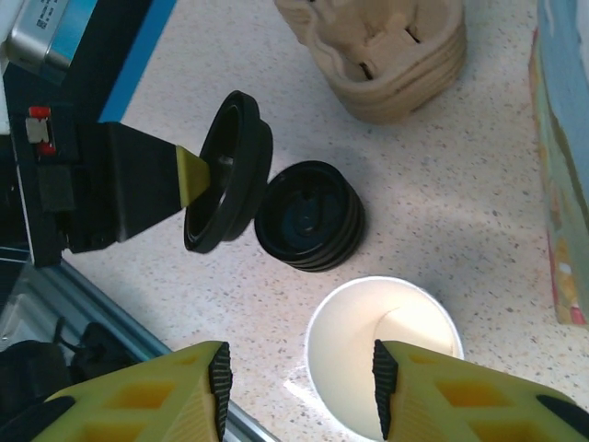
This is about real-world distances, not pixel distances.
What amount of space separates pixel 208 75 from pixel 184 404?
0.488 meters

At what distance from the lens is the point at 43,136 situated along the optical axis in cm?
14.3

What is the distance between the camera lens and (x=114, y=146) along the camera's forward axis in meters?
0.173

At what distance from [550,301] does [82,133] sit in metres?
0.311

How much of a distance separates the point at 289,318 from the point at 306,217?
10.3 centimetres

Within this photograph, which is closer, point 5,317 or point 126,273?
point 126,273

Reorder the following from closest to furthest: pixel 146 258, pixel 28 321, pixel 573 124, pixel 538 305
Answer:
pixel 573 124
pixel 538 305
pixel 146 258
pixel 28 321

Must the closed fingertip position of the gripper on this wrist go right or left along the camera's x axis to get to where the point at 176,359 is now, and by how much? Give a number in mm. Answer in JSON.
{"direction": "left", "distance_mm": 28}

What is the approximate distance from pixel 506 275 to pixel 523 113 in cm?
13.3

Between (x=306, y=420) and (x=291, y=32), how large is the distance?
1.371 ft

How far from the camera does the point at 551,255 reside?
24.6 cm

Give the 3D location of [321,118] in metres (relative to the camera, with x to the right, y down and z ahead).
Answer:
(0.027, -0.112, 0.380)

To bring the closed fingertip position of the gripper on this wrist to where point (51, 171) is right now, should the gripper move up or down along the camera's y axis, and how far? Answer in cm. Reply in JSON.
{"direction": "up", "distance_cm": 5.6}

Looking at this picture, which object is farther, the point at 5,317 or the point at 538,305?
the point at 5,317

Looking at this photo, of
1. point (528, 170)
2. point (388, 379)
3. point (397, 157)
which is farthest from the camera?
point (397, 157)

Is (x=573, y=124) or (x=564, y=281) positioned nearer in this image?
(x=573, y=124)

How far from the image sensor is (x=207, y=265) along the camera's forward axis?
0.406 metres

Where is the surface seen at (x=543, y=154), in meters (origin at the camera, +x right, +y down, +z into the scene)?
(0.173, -0.049, 0.249)

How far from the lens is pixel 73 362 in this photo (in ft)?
1.470

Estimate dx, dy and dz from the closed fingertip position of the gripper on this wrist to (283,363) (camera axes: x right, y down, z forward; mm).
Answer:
(-13, 95, 245)

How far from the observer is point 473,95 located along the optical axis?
31.2 centimetres

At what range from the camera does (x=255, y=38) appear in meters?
0.455

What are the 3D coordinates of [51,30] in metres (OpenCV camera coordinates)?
(-0.110, -0.087, 0.160)

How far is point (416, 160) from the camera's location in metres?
0.323

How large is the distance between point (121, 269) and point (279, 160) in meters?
0.261

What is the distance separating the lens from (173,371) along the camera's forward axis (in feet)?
0.242

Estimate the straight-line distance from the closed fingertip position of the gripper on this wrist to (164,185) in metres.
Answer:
0.132
